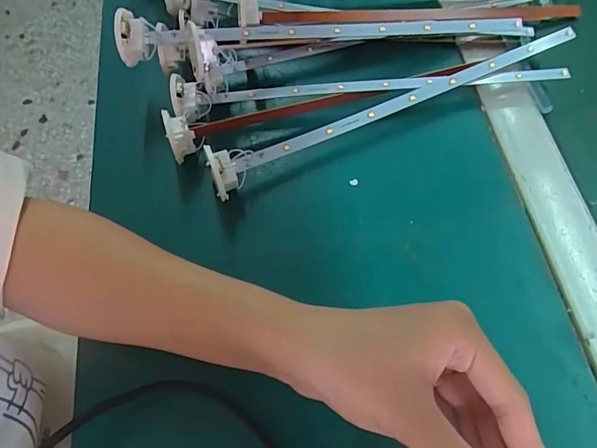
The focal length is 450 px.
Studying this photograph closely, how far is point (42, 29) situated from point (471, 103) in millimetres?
1556

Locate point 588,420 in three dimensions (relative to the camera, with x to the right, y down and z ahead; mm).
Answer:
(157, 106, 242)

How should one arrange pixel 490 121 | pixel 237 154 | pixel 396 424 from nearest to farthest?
pixel 396 424 < pixel 237 154 < pixel 490 121

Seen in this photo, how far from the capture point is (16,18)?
1.468 meters

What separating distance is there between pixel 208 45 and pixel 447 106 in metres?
0.181

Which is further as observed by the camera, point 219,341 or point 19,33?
point 19,33

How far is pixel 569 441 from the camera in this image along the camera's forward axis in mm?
238

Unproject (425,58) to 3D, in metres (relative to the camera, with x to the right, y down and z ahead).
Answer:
(0.105, -0.137, 0.369)

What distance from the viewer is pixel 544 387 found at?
9.82 inches

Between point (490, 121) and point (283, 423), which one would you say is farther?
point (490, 121)

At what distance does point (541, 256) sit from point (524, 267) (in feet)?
0.051

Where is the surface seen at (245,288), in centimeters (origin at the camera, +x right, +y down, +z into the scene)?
(-2.6, 3.2, 22.2)

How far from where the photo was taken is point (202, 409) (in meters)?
0.254

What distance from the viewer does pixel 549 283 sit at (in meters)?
0.275

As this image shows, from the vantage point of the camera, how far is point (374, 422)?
19.0cm

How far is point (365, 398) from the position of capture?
0.622 ft

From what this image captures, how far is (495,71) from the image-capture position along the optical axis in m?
0.335

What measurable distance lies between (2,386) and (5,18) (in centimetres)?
164.7

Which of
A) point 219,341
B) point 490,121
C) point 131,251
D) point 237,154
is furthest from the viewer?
point 490,121

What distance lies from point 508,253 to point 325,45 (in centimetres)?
20.9

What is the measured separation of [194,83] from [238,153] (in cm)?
7.1

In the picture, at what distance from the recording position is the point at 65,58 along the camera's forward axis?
4.549 ft

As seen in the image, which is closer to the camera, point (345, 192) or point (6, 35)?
point (345, 192)
